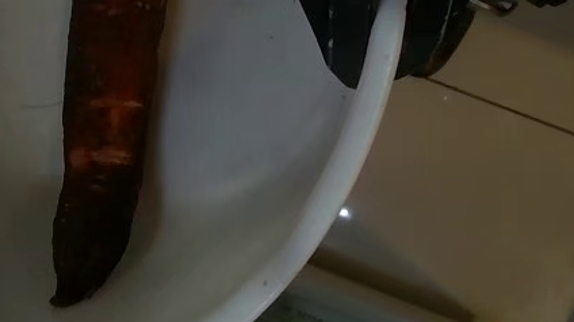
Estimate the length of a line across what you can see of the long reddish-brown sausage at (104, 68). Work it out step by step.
True span ≈ 2.3 cm
Endpoints: (66, 65), (155, 72)
Apparent span = √((155 - 66)² + (72 - 65)²) = 89 px
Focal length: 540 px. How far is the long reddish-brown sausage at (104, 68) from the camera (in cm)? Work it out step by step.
Depth = focal length · true span / apparent span = 540 · 2.3 / 89 = 14.0 cm
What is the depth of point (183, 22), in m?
0.149
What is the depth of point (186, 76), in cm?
14.6
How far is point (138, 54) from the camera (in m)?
0.139
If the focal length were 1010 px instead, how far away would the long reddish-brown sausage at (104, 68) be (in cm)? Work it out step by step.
Depth = focal length · true span / apparent span = 1010 · 2.3 / 89 = 26.1 cm
